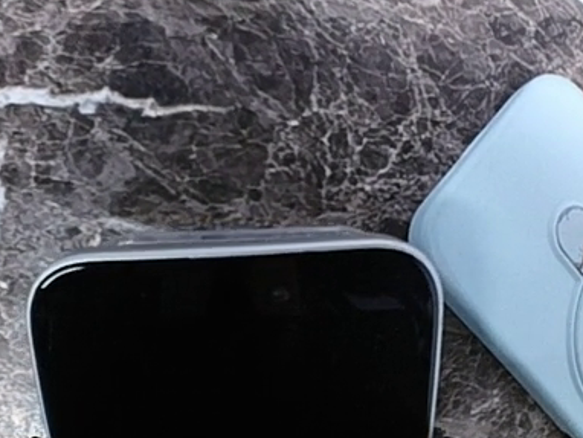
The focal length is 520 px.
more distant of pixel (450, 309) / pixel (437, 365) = pixel (450, 309)
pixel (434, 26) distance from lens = 14.5 centimetres
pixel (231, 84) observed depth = 13.5 centimetres
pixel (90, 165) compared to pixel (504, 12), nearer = pixel (90, 165)
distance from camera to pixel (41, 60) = 13.0 centimetres
